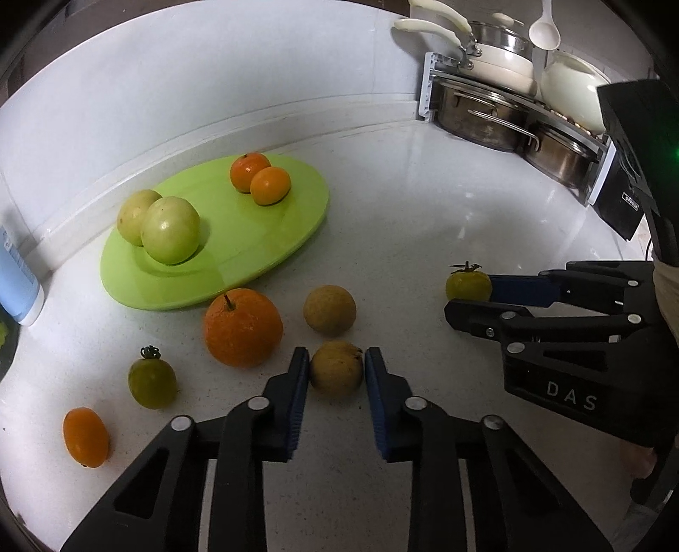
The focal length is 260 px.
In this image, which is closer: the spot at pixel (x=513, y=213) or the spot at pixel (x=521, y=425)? spot at pixel (x=521, y=425)
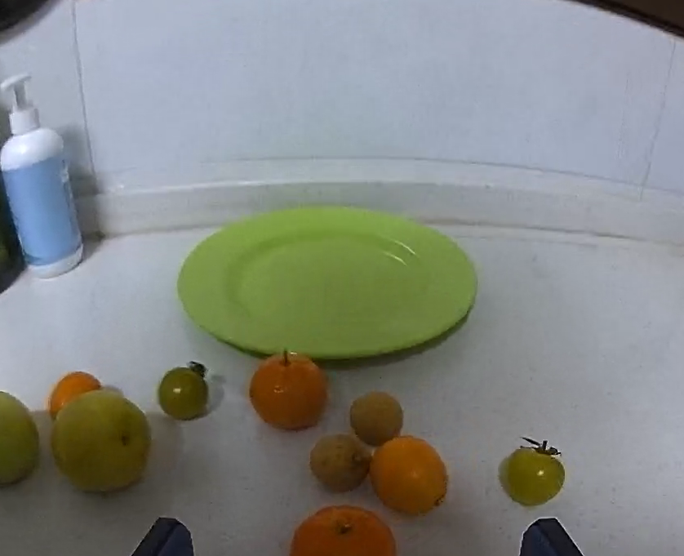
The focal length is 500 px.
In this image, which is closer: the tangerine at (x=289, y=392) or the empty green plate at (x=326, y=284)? tangerine
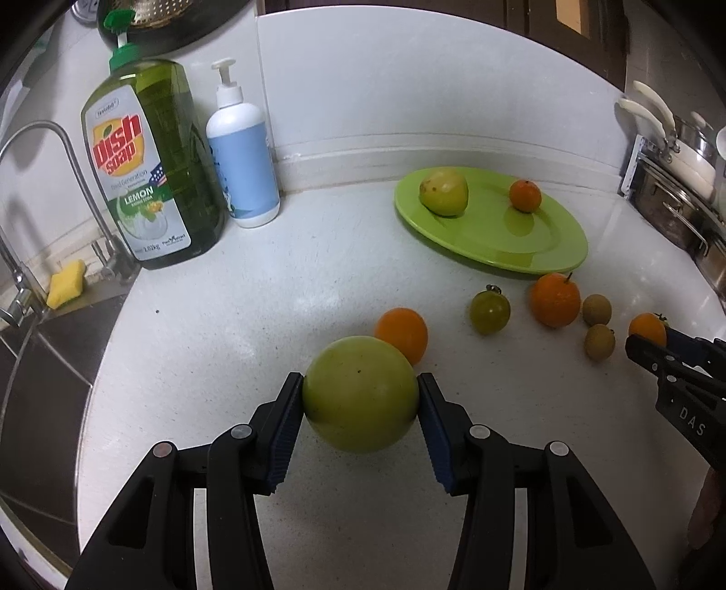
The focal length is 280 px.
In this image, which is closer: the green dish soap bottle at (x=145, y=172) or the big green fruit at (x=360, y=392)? big green fruit
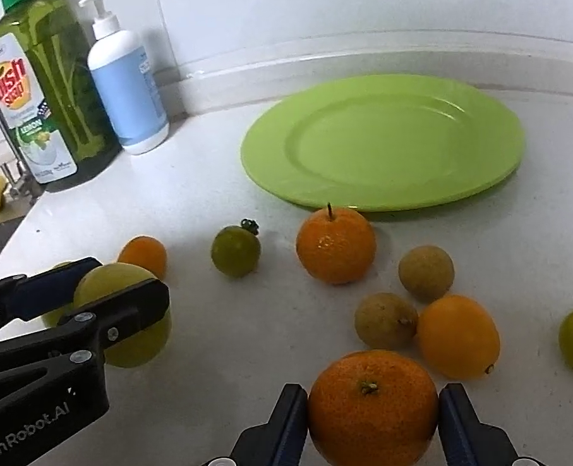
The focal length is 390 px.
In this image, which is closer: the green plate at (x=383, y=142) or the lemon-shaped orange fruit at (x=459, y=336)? lemon-shaped orange fruit
